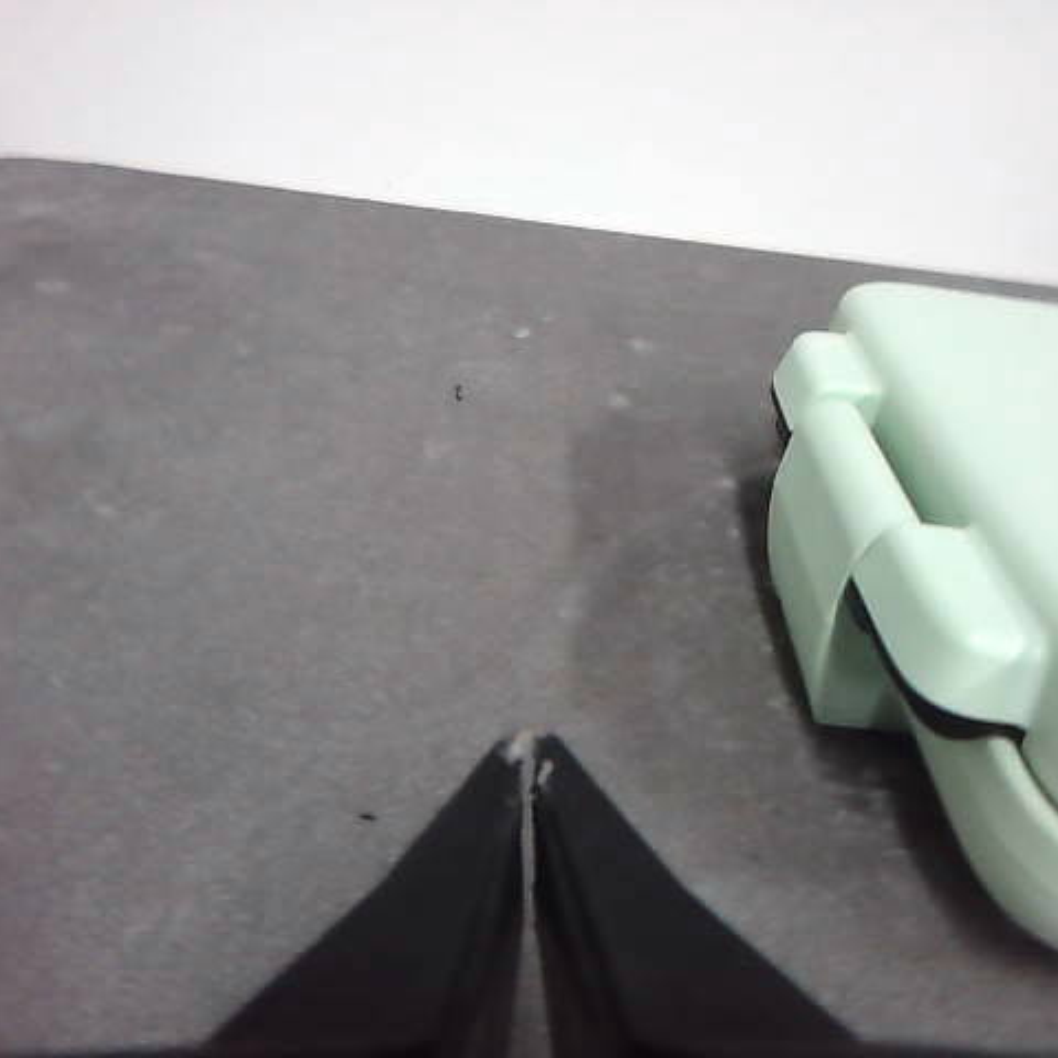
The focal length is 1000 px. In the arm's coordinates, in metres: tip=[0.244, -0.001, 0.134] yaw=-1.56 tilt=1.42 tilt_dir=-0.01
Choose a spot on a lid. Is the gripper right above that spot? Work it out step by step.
Lid: at (1043, 600)
Where the gripper would land: below the picture
Error right in the picture ≈ 0.117 m
Error up in the picture ≈ 0.094 m
Picture right, in the arm's axes = (cos(yaw), sin(yaw)) = (cos(-1.56), sin(-1.56)) = (0.011, -1.000)
Picture up, in the arm's axes = (-sin(yaw), cos(yaw)) = (1.000, 0.011)
Move = error right · picture right + error up · picture up = 0.117 · (0.011, -1.000) + 0.094 · (1.000, 0.011) = (0.095, -0.116) m
New position = tip + move = (0.244, -0.001) + (0.095, -0.116) = (0.339, -0.117) m
Distance to move = √(0.095² + (-0.116)²) = 0.150 m
Lined up (within 0.02 m)? 0.150 ≥ 0.02, so no
